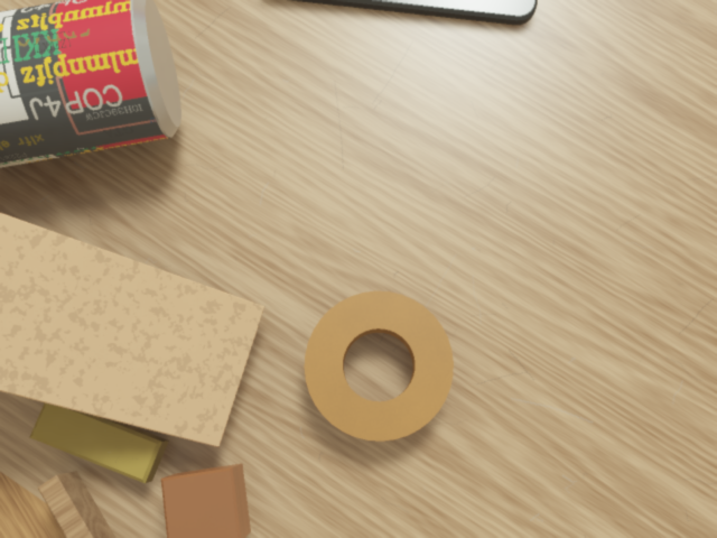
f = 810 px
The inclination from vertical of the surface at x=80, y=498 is 0°.
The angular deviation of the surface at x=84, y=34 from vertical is 86°.
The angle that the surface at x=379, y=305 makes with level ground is 0°.
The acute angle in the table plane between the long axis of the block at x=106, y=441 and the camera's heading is 66°.
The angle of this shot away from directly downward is 10°.
